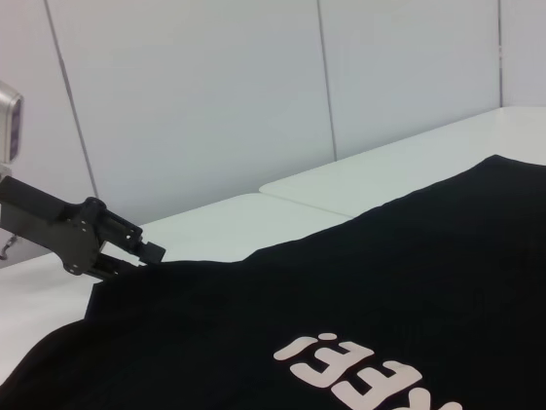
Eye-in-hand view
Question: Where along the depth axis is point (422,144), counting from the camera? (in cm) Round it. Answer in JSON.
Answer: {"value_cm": 101}

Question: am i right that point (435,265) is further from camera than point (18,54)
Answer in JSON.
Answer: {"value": false}

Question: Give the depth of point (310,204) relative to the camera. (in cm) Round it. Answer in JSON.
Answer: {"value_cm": 79}

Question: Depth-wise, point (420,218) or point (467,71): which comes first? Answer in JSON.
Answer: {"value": "point (420,218)"}

